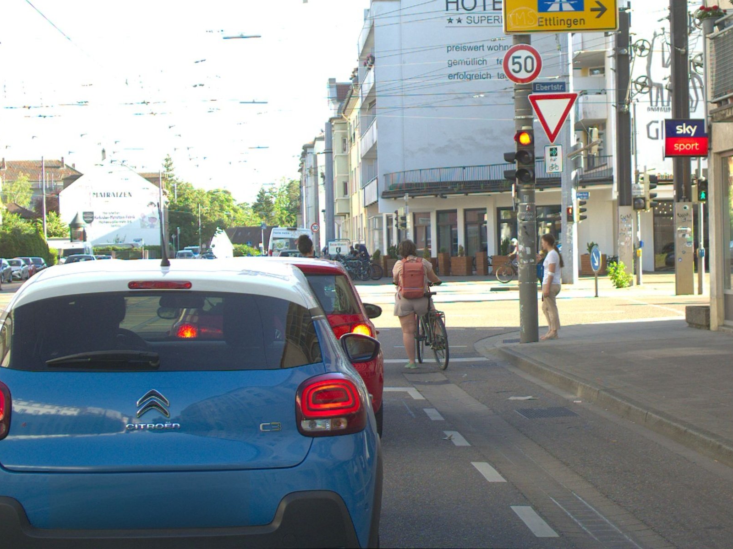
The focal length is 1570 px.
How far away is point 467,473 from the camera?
35.5 ft

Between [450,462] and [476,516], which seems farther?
[450,462]

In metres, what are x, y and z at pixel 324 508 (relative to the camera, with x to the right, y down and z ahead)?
(-0.15, 0.83, 5.59)

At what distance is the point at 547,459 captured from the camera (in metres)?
11.7

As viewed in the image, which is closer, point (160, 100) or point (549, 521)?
point (549, 521)

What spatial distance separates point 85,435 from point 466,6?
69.7 m

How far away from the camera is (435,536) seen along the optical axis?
840 cm

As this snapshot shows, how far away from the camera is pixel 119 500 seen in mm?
5561

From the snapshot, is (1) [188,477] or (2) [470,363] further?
(2) [470,363]

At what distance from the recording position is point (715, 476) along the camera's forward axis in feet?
34.0

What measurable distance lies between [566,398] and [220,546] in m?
10.7

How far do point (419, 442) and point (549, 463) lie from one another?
128 centimetres

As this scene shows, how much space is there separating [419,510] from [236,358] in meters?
3.90

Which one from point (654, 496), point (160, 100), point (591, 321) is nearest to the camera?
point (654, 496)

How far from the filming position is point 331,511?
5576 mm

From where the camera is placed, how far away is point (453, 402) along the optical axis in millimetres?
16144

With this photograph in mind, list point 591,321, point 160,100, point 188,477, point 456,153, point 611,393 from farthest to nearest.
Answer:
point 456,153 > point 160,100 > point 591,321 > point 611,393 > point 188,477

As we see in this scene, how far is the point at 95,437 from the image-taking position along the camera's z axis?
220 inches

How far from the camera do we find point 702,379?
52.0ft

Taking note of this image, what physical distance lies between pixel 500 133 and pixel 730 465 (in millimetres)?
63804

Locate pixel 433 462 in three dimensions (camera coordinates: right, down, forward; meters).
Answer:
(0.49, 1.36, 11.42)

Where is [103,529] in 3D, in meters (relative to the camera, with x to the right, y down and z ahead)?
(-0.92, 0.89, 5.51)

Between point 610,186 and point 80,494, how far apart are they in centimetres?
5950
